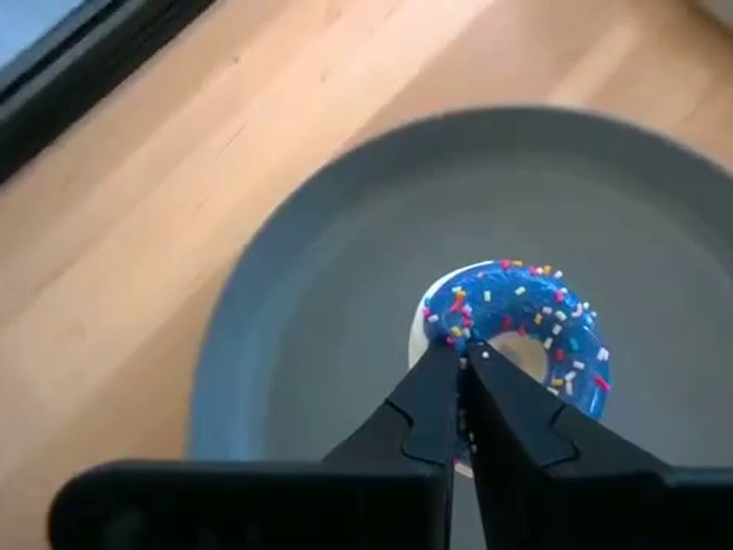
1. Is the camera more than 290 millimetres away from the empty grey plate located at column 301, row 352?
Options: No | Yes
No
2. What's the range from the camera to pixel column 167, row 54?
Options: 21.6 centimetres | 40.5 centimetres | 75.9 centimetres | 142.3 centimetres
21.6 centimetres
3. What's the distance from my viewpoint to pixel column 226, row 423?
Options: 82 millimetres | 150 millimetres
150 millimetres
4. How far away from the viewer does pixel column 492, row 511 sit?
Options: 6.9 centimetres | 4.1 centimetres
6.9 centimetres
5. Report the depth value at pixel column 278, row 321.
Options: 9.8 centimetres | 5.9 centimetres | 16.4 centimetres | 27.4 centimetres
16.4 centimetres
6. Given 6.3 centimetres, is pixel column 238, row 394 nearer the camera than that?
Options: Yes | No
No
